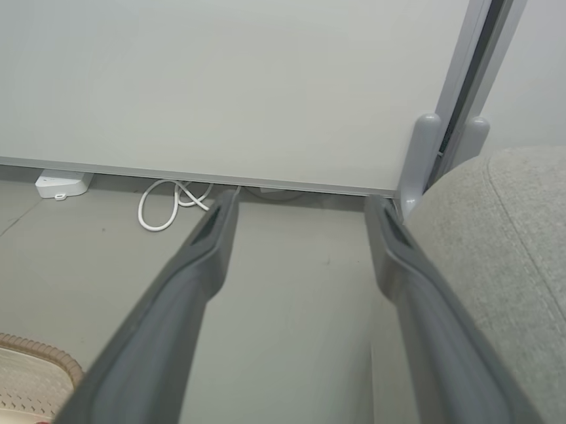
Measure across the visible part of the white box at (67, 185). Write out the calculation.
Real size ~ 10.2 cm
Edge pixels: (35, 183), (87, 187)
Apparent size = sqrt((87 - 35)**2 + (187 - 183)**2) = 52 px
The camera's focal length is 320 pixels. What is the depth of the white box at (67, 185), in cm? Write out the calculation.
Depth = focal length * real size / apparent size = 320 * 10.2 / 52 = 62.8 cm
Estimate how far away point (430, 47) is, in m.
0.461
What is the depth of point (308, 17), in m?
0.447
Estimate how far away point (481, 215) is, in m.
0.206
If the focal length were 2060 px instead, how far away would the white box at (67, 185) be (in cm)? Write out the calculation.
Depth = focal length * real size / apparent size = 2060 * 10.2 / 52 = 404.1 cm
